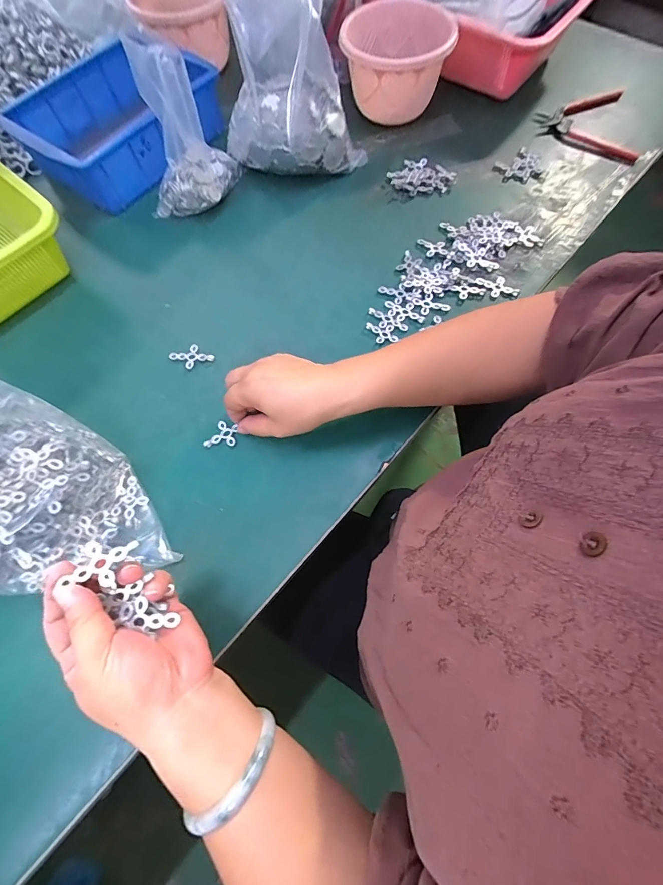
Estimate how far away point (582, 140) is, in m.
0.555
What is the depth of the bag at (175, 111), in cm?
43.5
